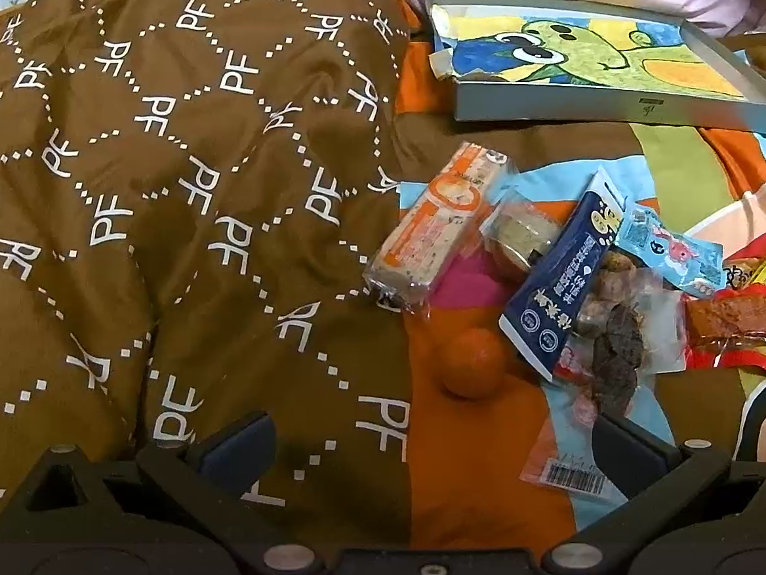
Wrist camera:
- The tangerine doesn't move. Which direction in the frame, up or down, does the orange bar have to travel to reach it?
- Down.
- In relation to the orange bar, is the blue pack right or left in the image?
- Right.
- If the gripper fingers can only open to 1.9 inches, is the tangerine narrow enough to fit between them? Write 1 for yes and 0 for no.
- 1
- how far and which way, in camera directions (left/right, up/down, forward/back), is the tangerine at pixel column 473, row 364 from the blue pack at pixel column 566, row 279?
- 2.2 inches left, 1.7 inches down, 1.4 inches back.
